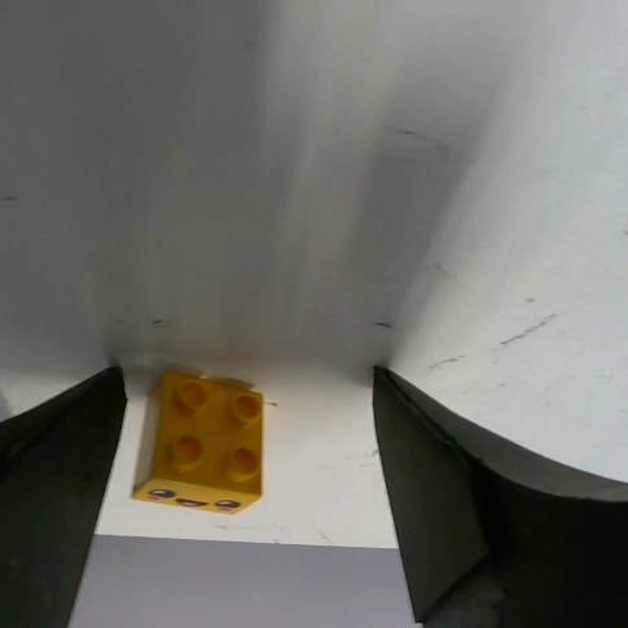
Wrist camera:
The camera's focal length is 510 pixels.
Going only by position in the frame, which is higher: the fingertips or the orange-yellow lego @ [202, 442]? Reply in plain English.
The fingertips are higher in the frame.
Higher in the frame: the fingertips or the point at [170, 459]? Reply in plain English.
In the frame, the fingertips appear higher than the point at [170, 459].
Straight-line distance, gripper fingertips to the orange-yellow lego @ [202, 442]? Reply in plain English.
It's 2.4 centimeters.
